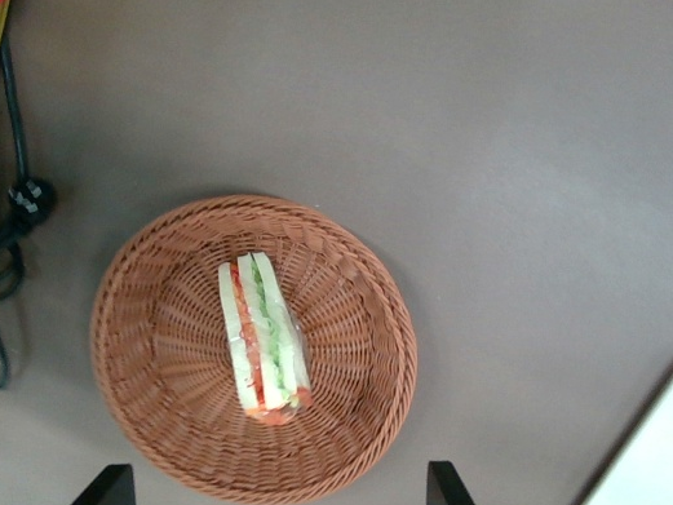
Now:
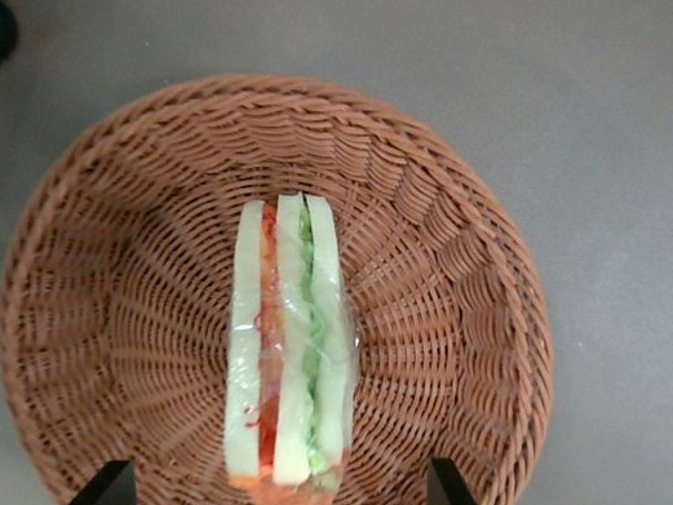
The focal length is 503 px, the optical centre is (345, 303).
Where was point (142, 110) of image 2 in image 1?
[149, 232]
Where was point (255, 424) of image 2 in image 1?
[251, 385]
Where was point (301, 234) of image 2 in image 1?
[254, 278]
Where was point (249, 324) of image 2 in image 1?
[237, 337]
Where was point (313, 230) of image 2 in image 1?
[261, 274]
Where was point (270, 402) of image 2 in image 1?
[257, 373]
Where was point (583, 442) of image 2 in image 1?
[456, 355]
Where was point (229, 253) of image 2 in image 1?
[217, 296]
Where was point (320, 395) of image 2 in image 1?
[281, 364]
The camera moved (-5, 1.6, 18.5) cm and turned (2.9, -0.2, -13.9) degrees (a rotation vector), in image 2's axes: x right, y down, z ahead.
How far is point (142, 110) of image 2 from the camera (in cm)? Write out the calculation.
Same point in image 1: (149, 232)
Lens distortion: small
Corrected for the turn = (149, 232) rotated by (-2.9, 0.2, 13.9) degrees = (172, 213)
Disparity in y = 213 - 110 = 103 px
Pixels from centre = 213 - 303 = -90 px
Depth = (focal length * move down - pixels from centre * move ahead) / disparity = (503 * 1.6 - (-90) * 18.5) / 103 = (804.8 - (-1665)) / 103 = 2469.8 / 103 = 24.0 cm
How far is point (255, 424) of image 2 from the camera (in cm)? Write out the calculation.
Same point in image 1: (251, 385)
Lens distortion: small
Corrected for the turn = (251, 385) rotated by (-2.9, 0.2, 13.9) degrees = (232, 386)
Disparity in y = 386 - 424 = -38 px
Pixels from centre = 386 - 303 = 83 px
Depth = (focal length * move down - pixels from centre * move ahead) / disparity = (503 * 1.6 - 83 * 18.5) / (-38) = (804.8 - 1535.5) / (-38) = -730.7 / (-38) = 19.2 cm
